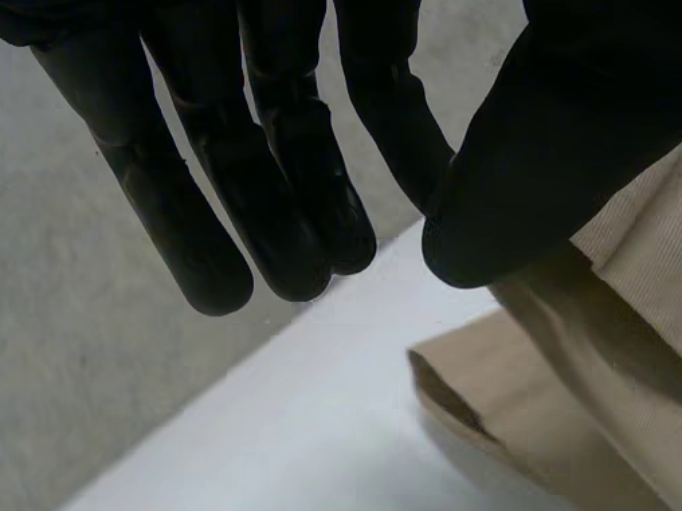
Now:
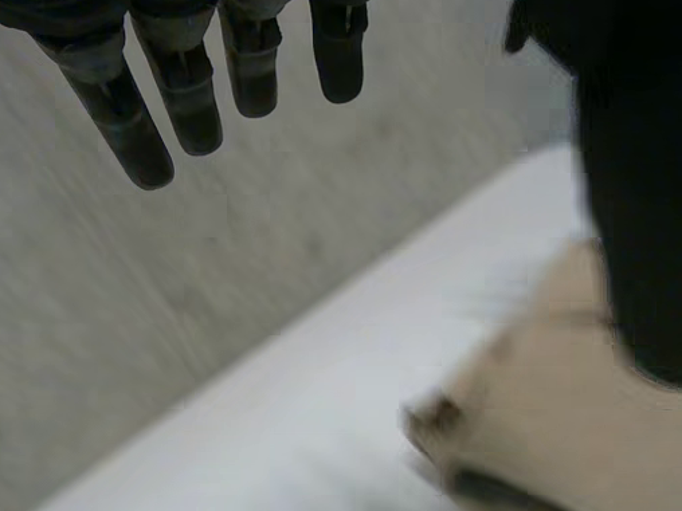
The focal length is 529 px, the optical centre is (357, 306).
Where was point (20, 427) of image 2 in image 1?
[149, 422]
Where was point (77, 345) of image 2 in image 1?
[202, 332]
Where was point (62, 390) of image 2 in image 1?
[189, 382]
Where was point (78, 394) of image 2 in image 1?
[205, 386]
